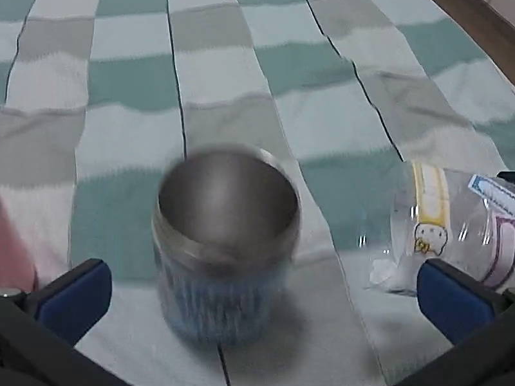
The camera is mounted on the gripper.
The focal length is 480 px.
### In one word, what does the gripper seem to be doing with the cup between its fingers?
Grasping

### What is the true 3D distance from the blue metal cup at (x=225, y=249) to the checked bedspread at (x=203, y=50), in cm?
37.4

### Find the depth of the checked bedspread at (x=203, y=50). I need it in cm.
56.0

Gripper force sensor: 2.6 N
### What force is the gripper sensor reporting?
2.6 N

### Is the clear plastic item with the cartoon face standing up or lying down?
It is lying on its side.

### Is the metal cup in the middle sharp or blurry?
Somewhat blurry

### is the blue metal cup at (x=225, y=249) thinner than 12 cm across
Yes.

